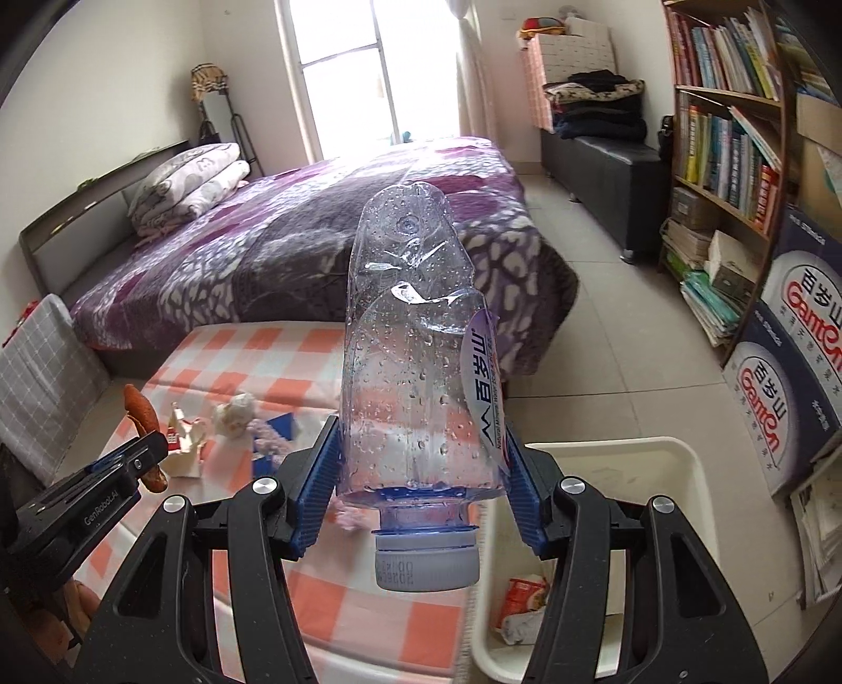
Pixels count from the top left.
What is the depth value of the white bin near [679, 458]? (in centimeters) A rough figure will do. About 24 cm.
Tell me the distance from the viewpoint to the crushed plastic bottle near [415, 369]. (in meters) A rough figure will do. Approximately 0.10 m.
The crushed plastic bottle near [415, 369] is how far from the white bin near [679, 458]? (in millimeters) Roughly 323 mm.
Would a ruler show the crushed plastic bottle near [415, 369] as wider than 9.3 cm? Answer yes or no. no
